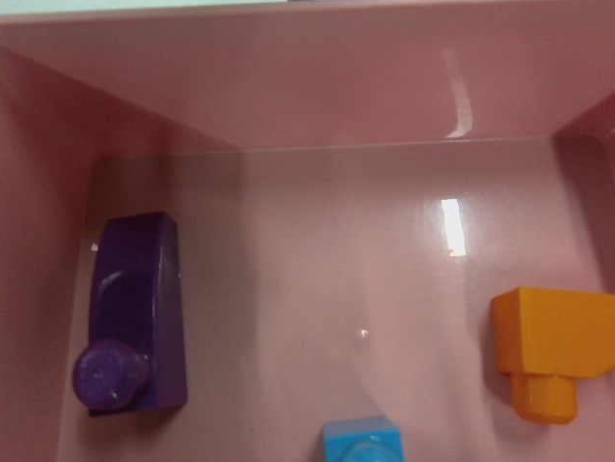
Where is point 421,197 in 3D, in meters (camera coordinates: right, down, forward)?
(0.064, -0.019, 0.253)

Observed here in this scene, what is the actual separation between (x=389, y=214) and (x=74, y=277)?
0.574ft

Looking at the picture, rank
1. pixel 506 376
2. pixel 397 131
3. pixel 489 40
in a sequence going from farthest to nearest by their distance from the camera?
pixel 397 131 > pixel 506 376 > pixel 489 40

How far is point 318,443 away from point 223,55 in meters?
0.184

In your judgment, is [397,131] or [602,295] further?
[397,131]

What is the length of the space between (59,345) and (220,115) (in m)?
0.143

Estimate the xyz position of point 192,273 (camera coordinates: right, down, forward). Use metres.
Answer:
(-0.062, 0.023, 0.243)

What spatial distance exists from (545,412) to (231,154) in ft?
0.672

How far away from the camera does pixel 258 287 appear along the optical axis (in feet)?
0.788

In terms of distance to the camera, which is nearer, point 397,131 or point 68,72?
point 68,72

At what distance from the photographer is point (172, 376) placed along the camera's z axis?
0.209m

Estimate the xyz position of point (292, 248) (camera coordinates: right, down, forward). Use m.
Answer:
(-0.008, 0.009, 0.246)

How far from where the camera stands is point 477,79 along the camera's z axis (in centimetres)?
21.4

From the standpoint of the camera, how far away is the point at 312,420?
220mm

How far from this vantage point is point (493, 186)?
0.834 ft

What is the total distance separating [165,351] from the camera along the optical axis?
0.676ft

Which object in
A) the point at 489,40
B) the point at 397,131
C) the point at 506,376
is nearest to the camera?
the point at 489,40

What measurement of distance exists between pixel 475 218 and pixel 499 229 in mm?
14

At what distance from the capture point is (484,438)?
21.6cm

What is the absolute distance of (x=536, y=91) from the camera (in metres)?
0.224

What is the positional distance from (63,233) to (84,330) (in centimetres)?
5.2

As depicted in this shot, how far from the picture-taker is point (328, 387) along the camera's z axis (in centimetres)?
22.4

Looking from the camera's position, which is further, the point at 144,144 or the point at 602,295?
the point at 144,144
